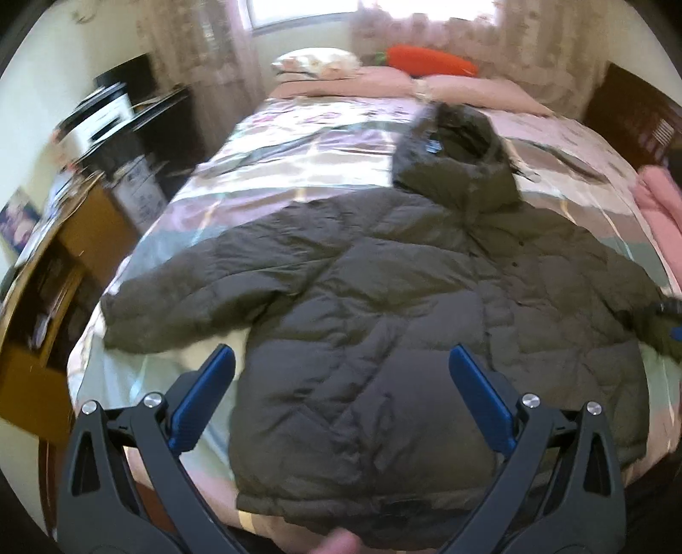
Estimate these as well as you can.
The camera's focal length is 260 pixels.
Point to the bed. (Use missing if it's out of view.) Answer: (299,154)
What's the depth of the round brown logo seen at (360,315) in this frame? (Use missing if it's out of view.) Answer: missing
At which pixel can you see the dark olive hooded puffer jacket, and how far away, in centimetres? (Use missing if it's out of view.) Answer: (384,307), 32.8 centimeters
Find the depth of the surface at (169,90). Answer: Its depth is about 123.0 centimeters.
